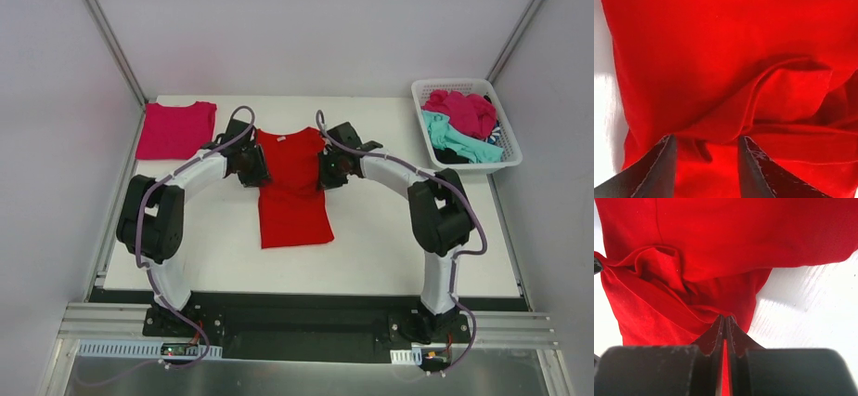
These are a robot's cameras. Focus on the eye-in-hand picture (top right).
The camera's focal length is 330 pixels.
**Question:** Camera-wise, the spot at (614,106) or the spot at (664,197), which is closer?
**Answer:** the spot at (664,197)

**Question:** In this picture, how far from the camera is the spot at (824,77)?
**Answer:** around 7.6 in

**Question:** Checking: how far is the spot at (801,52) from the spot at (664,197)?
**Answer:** around 4.9 in

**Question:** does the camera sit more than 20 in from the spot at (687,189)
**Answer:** no

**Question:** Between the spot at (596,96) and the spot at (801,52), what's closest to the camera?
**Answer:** the spot at (596,96)

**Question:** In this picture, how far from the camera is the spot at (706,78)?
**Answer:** around 6.9 in

